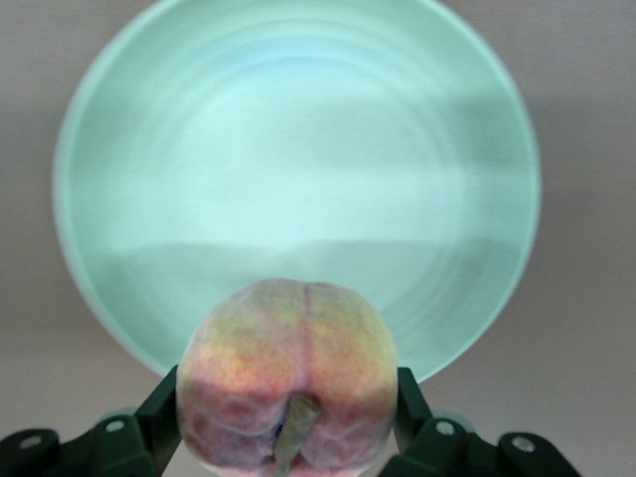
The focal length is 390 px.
**Question:** From where this photo was taken, how far away is the point at (34, 17) (cm)?
**Answer:** 16.6

**Question:** How far away from the viewer does the point at (87, 353) sit (cm)?
**Answer:** 23.7

**Question:** Quick one: depth of the point at (339, 203) (cm)?
**Answer:** 20.5

